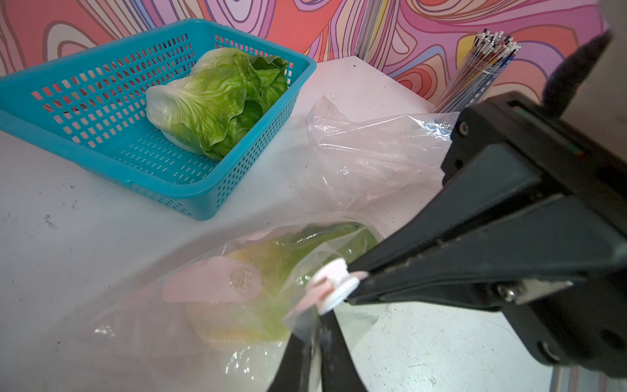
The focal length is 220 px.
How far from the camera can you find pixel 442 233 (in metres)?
0.08

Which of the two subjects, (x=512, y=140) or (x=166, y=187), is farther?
(x=166, y=187)

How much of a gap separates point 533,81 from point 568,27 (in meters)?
0.10

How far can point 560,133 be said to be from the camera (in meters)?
0.09

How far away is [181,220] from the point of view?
0.28 metres

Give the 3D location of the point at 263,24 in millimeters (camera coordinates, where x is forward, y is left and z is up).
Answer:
(528, 124, 379)

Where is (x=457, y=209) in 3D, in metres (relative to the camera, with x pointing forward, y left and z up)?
(0.085, -0.055, -0.006)

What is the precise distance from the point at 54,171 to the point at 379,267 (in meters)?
0.43

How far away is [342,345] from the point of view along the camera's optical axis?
69 mm

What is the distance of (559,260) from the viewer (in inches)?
2.61

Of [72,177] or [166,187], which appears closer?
[166,187]

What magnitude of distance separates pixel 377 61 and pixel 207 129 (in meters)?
0.71

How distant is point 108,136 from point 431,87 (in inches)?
31.30

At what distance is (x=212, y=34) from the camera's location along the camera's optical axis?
42.7 centimetres

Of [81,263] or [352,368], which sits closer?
[352,368]

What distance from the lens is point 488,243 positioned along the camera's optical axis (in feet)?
0.25

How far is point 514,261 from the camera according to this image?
0.233 feet
